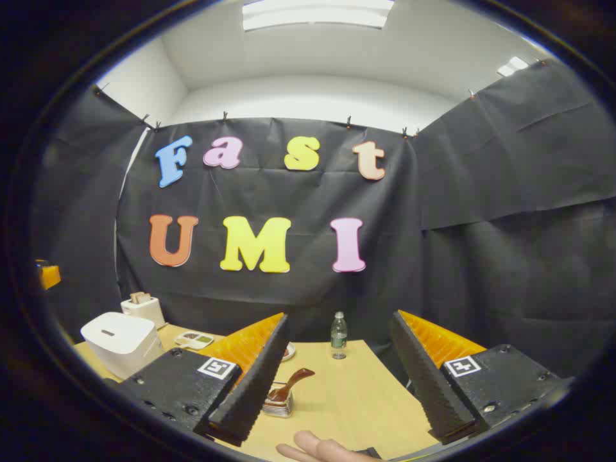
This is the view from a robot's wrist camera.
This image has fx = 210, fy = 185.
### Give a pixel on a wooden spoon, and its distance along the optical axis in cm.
292,381, 33.9 centimeters

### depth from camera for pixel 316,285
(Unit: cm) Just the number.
95.6

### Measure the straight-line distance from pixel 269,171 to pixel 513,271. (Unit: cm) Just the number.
123.8

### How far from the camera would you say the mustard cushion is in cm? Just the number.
can't see any mustard cushion

